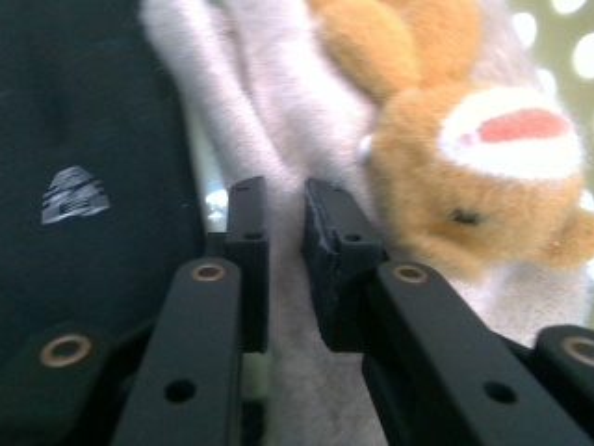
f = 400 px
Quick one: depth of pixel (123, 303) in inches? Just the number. 4.0
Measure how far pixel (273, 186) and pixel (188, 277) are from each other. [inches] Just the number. 1.4
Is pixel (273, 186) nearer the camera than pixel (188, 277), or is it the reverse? pixel (188, 277)
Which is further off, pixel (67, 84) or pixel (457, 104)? pixel (67, 84)
